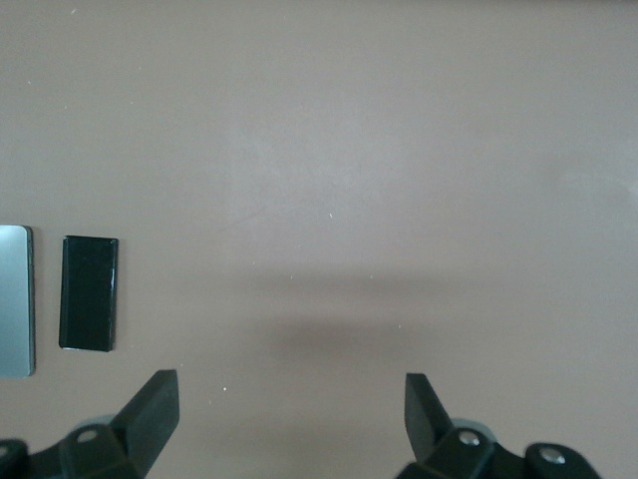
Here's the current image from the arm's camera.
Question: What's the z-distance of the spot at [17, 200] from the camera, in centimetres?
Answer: Roughly 52.6 centimetres.

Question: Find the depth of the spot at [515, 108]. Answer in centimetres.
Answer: Roughly 51.4 centimetres.

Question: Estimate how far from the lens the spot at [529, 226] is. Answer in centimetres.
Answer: Roughly 52.4 centimetres.

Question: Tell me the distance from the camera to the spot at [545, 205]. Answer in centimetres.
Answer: Roughly 52.2 centimetres.

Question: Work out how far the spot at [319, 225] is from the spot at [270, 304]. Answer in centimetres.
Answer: Roughly 12.9 centimetres.

